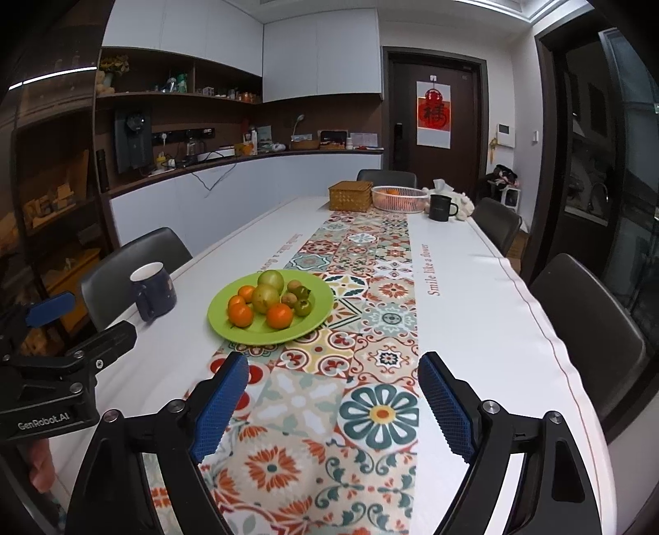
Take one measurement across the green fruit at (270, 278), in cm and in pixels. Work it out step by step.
Real size ≈ 4.7 cm
Opposite edges: (261, 274), (284, 286)
Size in the image = √((284 − 261)² + (286 − 274)²) = 26 px
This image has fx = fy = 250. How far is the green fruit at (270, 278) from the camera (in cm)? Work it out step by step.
Depth = focal length × real size / size in the image = 250 × 4.7 / 26 = 45.2 cm
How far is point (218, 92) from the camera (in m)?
1.494
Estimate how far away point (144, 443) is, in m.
0.055
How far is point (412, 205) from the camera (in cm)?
98.3
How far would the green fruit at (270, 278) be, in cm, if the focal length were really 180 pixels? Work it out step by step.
Depth = focal length × real size / size in the image = 180 × 4.7 / 26 = 32.5 cm
